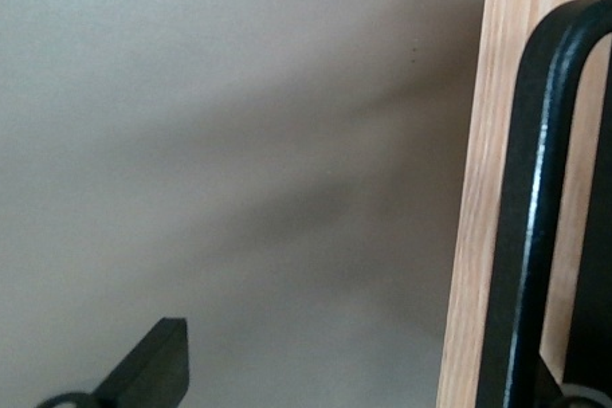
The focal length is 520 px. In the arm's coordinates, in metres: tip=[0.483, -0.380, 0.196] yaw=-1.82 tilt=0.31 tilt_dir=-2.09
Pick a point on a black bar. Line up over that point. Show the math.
Black bar: at (533, 236)
Spot straight below the gripper: (268, 149)
Offset right in the picture ≈ 0.025 m
Offset up in the picture ≈ 0.048 m, ignoring height (the point only appears below the landing spot because of the viewpoint)
Picture right, in the arm's axes = (cos(yaw), sin(yaw)) = (cos(-1.82), sin(-1.82)) = (-0.247, -0.969)
Picture up, in the arm's axes = (-sin(yaw), cos(yaw)) = (0.969, -0.247)
Move = offset right * picture right + offset up * picture up = 0.025 * (-0.247, -0.969) + 0.048 * (0.969, -0.247) = (0.040, -0.036) m
New position = tip + move = (0.483, -0.380) + (0.040, -0.036) = (0.523, -0.416) m
Length of the move = sqrt(0.040^2 + (-0.036)^2) = 0.054 m
Lined up before the move (within 0.02 m)? 0.054 >= 0.02, so no
